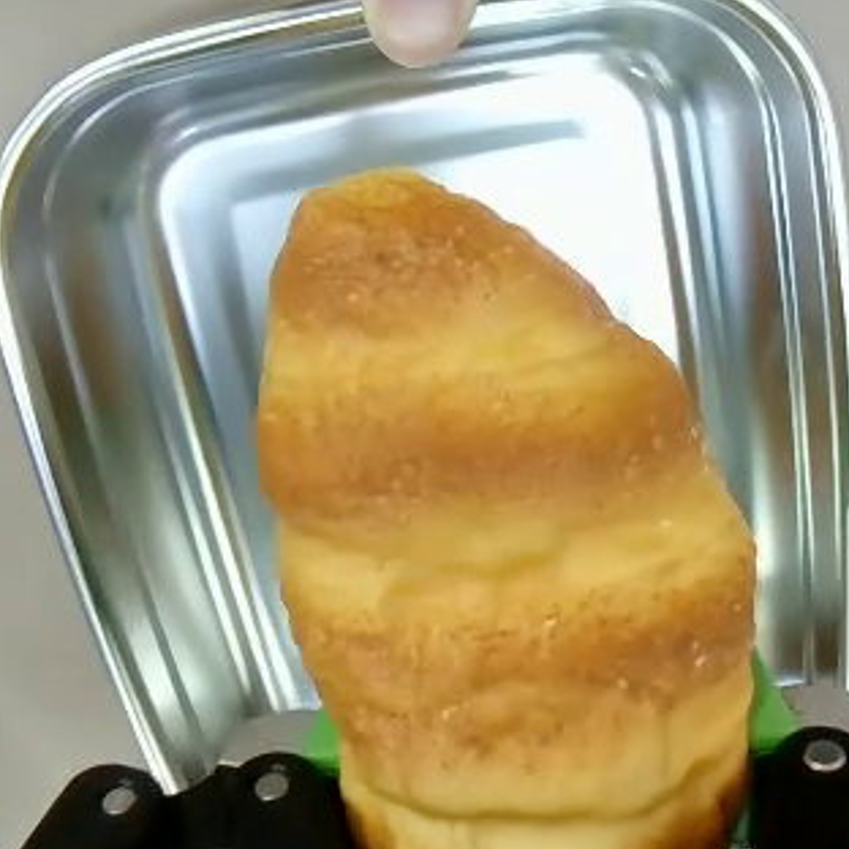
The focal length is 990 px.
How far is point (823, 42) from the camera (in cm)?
18.5
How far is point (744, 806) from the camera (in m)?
0.107
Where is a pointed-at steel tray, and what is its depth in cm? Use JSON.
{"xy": [99, 254], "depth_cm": 15.6}
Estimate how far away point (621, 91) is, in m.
0.177
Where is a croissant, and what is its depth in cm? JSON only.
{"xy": [504, 580], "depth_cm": 9.7}
